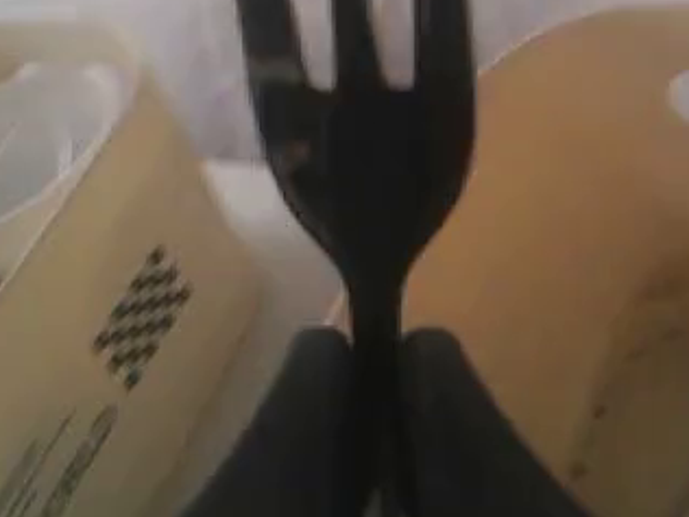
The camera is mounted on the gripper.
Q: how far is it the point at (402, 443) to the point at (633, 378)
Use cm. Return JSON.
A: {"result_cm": 33.5}
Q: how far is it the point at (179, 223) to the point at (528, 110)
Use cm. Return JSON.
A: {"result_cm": 16.5}
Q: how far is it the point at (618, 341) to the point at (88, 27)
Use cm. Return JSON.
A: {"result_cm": 25.6}
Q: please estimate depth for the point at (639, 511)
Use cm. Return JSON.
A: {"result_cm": 38.3}
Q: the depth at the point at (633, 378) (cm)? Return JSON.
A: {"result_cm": 41.4}
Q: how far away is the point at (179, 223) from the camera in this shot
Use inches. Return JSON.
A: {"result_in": 17.8}
